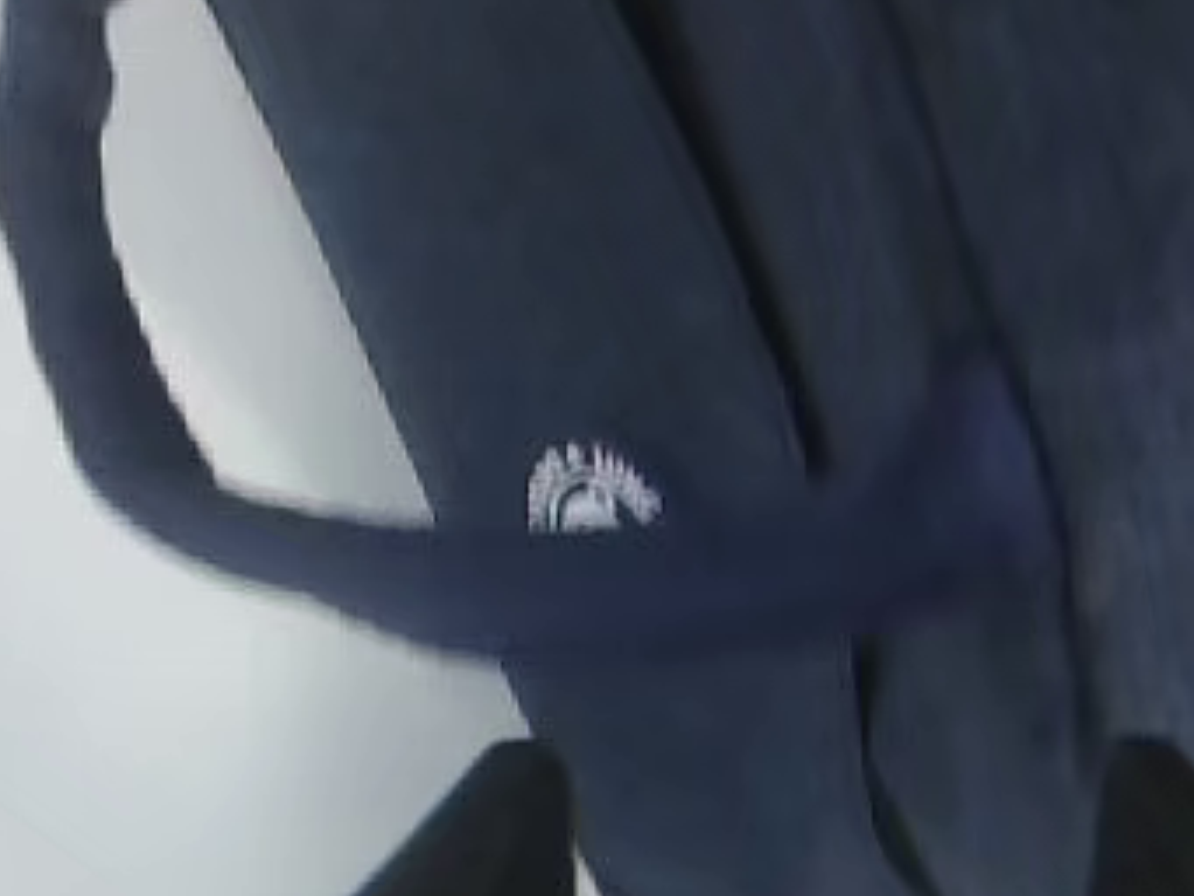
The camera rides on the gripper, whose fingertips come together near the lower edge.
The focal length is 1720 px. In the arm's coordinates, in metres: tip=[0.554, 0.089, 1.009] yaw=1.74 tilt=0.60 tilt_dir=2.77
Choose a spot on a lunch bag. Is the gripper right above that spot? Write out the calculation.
Lunch bag: at (1003, 159)
Spot straight below the gripper: (441, 727)
Error right in the image ≈ 0.031 m
Error up in the image ≈ 0.065 m
Image right, in the arm's axes = (cos(yaw), sin(yaw)) = (cos(1.74), sin(1.74)) = (-0.168, 0.986)
Image up, in the arm's axes = (-sin(yaw), cos(yaw)) = (-0.986, -0.168)
Move = error right × image right + error up × image up = 0.031 × (-0.168, 0.986) + 0.065 × (-0.986, -0.168) = (-0.069, 0.020) m
New position = tip + move = (0.554, 0.089) + (-0.069, 0.020) = (0.485, 0.109) m
Distance to move = √((-0.069)² + 0.020²) = 0.072 m
Lined up (within 0.02 m)? 0.072 ≥ 0.02, so no
